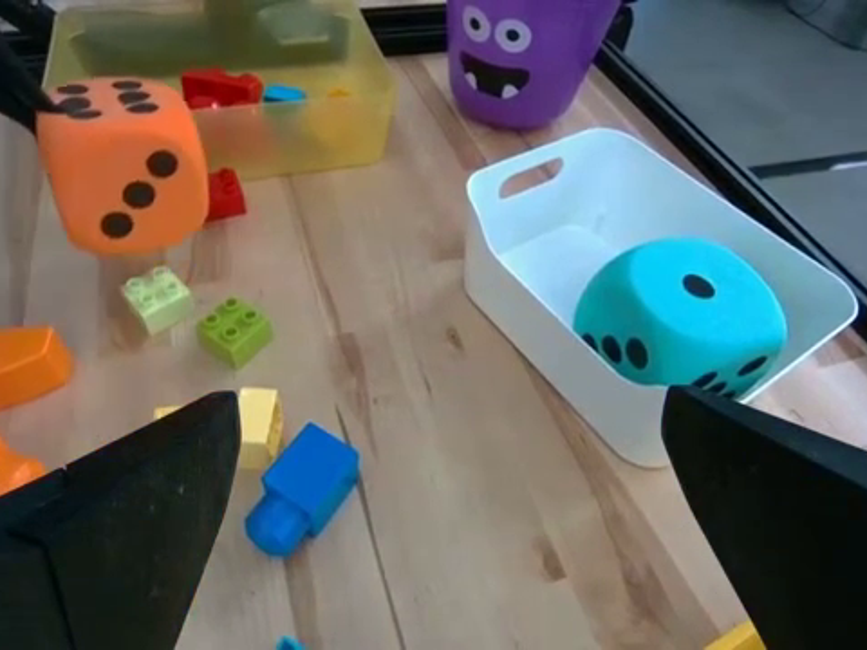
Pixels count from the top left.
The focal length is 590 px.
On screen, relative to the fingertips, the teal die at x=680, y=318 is higher.
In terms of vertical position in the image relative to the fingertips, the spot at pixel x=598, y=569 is further down.
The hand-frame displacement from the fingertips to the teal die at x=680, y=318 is 4.8 inches to the right, 1.7 inches down and 6.9 inches forward.
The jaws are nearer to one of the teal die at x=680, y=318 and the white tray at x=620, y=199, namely the teal die.
